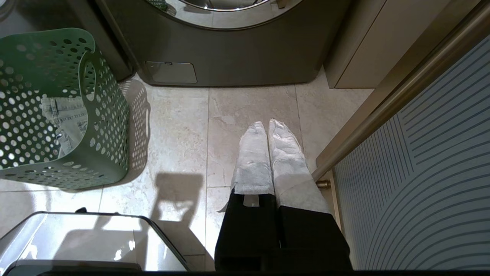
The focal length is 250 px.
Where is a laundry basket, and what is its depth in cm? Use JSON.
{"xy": [53, 63], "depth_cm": 73.1}
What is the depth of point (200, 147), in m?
0.852
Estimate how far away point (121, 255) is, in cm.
49.3
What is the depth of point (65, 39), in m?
0.674
